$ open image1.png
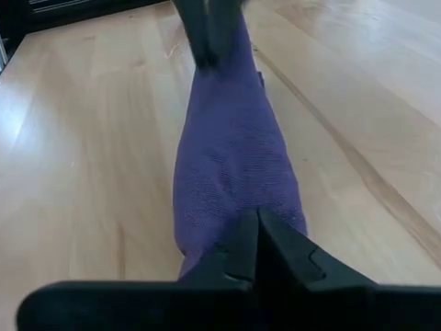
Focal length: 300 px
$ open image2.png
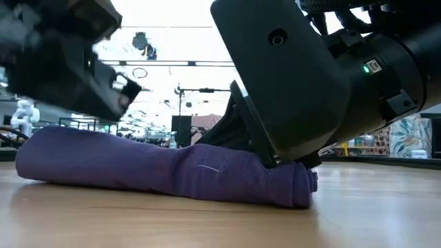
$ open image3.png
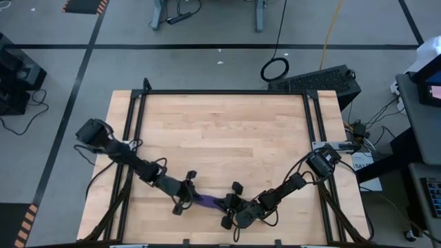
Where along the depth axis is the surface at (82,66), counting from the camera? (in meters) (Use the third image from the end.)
0.211
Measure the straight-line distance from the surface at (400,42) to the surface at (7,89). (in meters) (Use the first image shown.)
0.254
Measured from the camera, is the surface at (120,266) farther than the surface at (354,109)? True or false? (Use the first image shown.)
False.
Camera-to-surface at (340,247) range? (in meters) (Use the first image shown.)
0.092
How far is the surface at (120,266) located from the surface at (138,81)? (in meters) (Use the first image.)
0.121
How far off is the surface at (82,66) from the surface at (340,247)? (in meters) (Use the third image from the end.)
0.203
